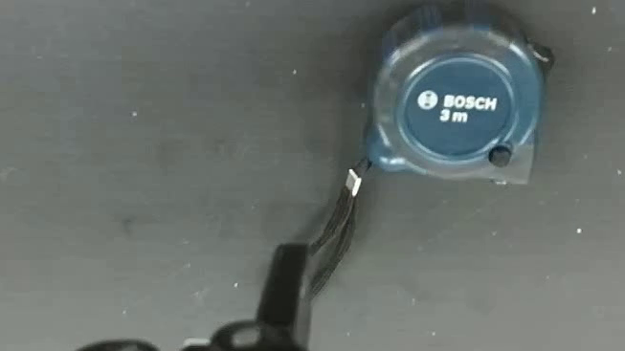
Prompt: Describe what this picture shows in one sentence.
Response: A blue Bosch tape measure with a black wrist strap lies on a dark grey surface, with part of a black gripper at the bottom edge.

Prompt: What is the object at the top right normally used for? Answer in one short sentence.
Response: It is used for measuring lengths.

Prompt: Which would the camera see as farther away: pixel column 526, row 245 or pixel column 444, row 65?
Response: Pixel column 526, row 245 is further away.

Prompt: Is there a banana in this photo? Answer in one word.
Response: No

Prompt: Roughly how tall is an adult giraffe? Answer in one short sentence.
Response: An adult giraffe is about 4 to 6 metres tall.

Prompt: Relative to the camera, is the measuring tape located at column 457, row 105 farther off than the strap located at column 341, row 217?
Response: no

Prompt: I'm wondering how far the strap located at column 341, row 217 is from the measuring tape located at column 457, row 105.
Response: It comes to 83 millimeters.

